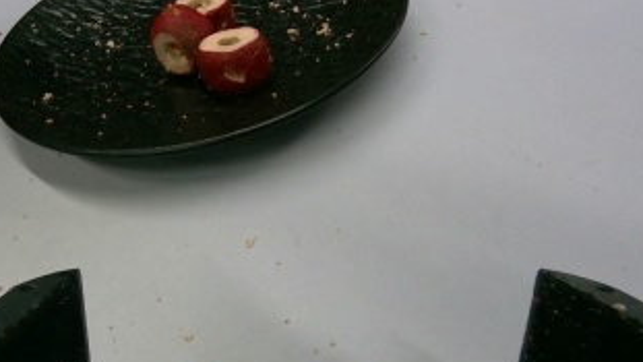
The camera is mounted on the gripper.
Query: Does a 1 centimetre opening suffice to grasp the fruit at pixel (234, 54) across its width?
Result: No.
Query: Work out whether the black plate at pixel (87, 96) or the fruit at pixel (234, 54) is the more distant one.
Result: Farther: the black plate
